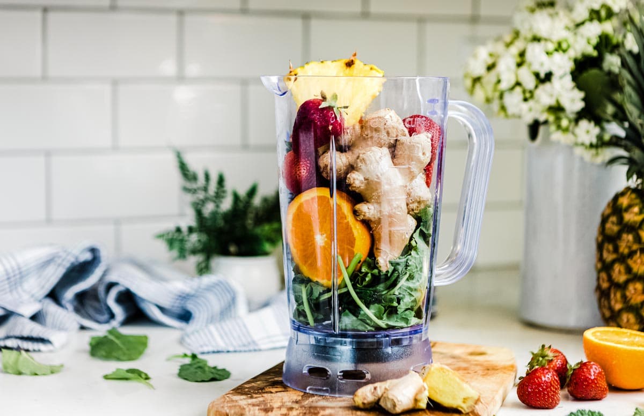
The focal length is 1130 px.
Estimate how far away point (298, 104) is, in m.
0.862
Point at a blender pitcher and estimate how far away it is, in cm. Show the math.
Position in the image: (370, 222)
Opposite edges: (349, 395), (385, 78)
Apparent size = sqrt((385 - 349)**2 + (395 - 78)**2) = 319 px
Real size ~ 24.3 cm
Depth = focal length * real size / apparent size = 1130 * 24.3 / 319 = 86.1 cm
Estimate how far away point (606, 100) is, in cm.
107.8
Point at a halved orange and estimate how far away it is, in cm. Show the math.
Position in the image: (321, 232)
Opposite edges: (314, 187), (329, 287)
Apparent size = sqrt((329 - 314)**2 + (287 - 187)**2) = 101 px
Real size ~ 7.6 cm
Depth = focal length * real size / apparent size = 1130 * 7.6 / 101 = 85.0 cm
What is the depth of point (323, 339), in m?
0.871
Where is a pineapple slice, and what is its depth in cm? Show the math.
Position in the image: (338, 84)
Opposite edges: (284, 78), (382, 88)
Apparent size = sqrt((382 - 284)**2 + (88 - 78)**2) = 99 px
Real size ~ 7.4 cm
Depth = focal length * real size / apparent size = 1130 * 7.4 / 99 = 84.5 cm
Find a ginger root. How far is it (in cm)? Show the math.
Position in the image: (383, 178)
Opposite edges: (372, 113), (398, 257)
Apparent size = sqrt((398 - 372)**2 + (257 - 113)**2) = 146 px
Real size ~ 10.8 cm
Depth = focal length * real size / apparent size = 1130 * 10.8 / 146 = 83.6 cm
